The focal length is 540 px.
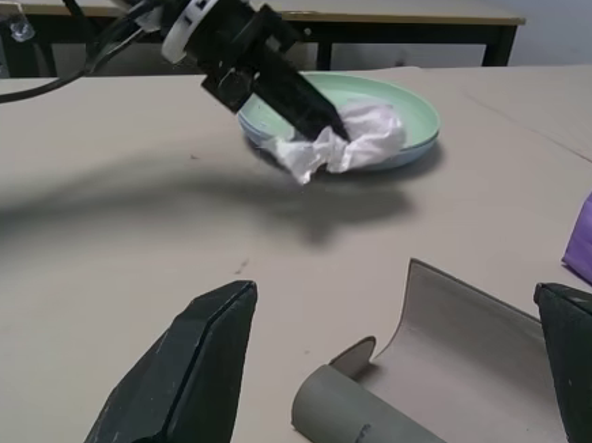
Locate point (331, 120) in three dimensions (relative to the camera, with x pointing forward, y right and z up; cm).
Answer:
(35.5, 2.4, 6.6)

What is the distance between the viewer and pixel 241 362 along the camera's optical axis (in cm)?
11.2

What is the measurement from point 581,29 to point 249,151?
1.50 metres

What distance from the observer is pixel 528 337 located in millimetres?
230

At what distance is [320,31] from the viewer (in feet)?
3.85

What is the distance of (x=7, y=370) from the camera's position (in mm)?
245

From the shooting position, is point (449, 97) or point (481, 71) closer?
point (449, 97)

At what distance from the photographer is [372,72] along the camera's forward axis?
29.42 inches

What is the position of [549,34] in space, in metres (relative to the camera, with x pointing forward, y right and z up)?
(1.675, 0.803, 0.595)

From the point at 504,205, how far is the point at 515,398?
21.8 centimetres

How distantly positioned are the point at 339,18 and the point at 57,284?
989 mm

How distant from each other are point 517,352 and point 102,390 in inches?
7.38

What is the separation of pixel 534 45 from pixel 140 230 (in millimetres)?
1745

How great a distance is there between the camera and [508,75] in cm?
82.1

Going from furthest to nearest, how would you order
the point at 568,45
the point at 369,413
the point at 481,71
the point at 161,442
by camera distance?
the point at 568,45, the point at 481,71, the point at 369,413, the point at 161,442

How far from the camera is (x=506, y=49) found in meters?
1.39

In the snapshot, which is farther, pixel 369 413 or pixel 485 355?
pixel 485 355

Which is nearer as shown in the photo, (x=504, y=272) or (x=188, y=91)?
(x=504, y=272)

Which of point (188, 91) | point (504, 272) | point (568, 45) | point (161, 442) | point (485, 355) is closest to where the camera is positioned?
point (161, 442)

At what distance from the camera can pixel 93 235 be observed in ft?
1.14

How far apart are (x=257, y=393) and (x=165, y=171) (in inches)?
9.39

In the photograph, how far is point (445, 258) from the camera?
0.35 metres

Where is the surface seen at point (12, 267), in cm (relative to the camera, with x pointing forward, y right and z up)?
(31.2, -15.8, -2.6)
